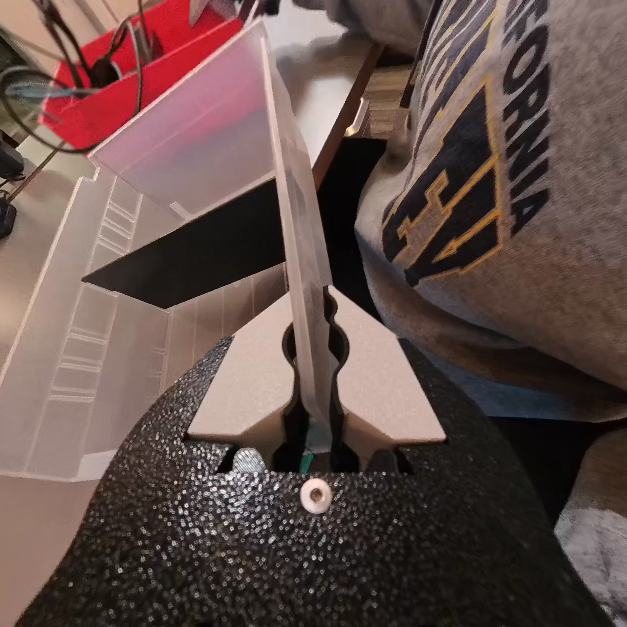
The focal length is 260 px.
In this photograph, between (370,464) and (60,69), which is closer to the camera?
(370,464)

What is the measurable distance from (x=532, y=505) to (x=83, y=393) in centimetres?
26.1

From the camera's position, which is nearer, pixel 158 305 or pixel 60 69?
pixel 158 305

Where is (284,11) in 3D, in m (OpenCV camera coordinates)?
(-0.060, -0.617, 0.537)

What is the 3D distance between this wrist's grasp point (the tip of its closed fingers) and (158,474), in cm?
11.3

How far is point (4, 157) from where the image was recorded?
1.677 feet

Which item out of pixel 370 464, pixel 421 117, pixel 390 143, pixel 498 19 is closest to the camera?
pixel 370 464

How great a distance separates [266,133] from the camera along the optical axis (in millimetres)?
263

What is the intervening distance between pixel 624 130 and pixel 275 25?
26.21 inches

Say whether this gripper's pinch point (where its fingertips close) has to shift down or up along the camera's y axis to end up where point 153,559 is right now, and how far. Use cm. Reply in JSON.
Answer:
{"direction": "down", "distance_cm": 5.5}

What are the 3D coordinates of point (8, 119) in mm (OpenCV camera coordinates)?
(-3465, -2198, 2984)

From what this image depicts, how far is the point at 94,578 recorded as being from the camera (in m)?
0.040

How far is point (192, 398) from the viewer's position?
2.86 inches

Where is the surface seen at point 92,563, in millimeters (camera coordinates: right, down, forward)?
(-37, 42, 44)

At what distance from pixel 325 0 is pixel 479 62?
1.225 ft

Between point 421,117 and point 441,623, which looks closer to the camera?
point 441,623

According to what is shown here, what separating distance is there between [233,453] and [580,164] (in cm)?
19.4

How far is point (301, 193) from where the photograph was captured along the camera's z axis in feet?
0.535

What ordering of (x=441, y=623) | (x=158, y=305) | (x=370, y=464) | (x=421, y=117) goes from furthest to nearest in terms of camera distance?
(x=158, y=305)
(x=421, y=117)
(x=370, y=464)
(x=441, y=623)

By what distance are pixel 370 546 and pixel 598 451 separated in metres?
0.283

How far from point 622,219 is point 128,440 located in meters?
0.212

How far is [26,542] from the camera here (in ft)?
0.715

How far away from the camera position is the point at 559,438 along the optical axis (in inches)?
9.26

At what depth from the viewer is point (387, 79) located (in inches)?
61.24

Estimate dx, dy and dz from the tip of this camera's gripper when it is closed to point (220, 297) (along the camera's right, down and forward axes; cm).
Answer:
(-9.4, -0.1, 11.2)

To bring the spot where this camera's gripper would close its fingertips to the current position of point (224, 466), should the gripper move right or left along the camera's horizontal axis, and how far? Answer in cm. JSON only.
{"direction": "left", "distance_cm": 2.0}

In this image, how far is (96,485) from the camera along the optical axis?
225 millimetres
